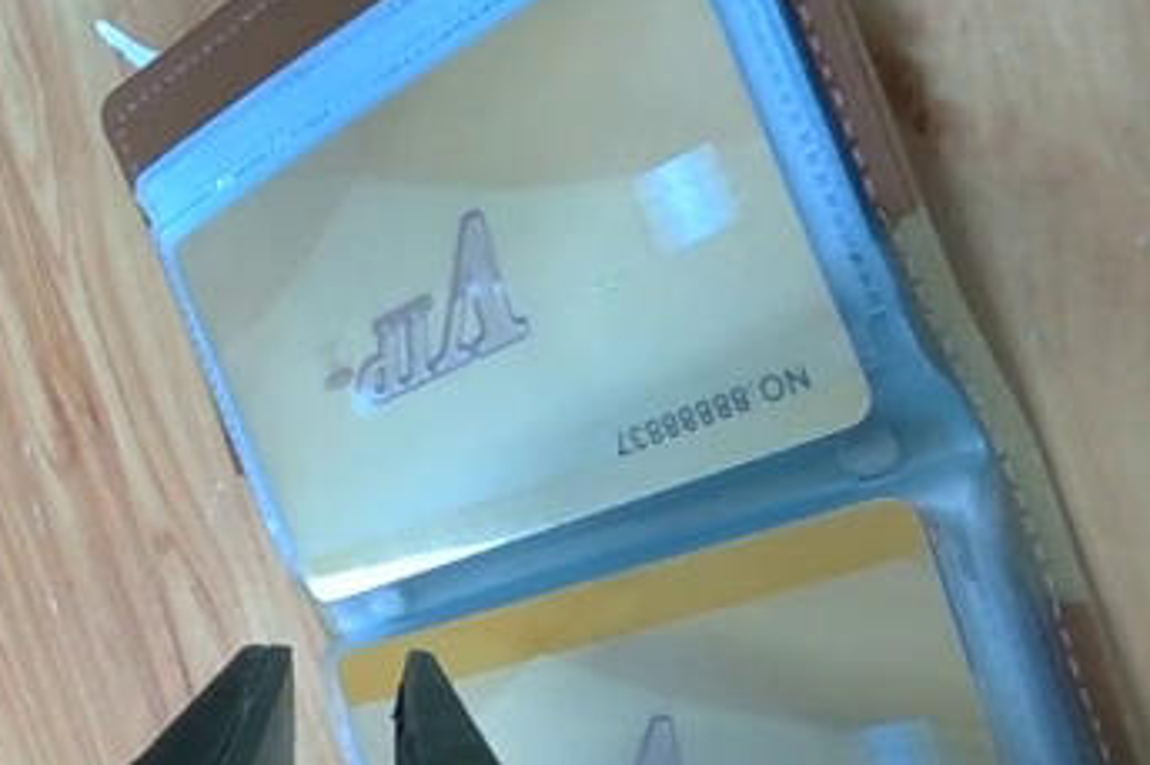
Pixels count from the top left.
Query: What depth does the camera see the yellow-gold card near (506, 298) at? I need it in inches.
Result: 6.5 inches
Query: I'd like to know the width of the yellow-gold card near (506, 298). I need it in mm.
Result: 53 millimetres
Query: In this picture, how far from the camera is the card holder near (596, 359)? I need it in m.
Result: 0.159 metres
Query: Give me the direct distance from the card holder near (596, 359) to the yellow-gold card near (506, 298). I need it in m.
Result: 0.013 metres
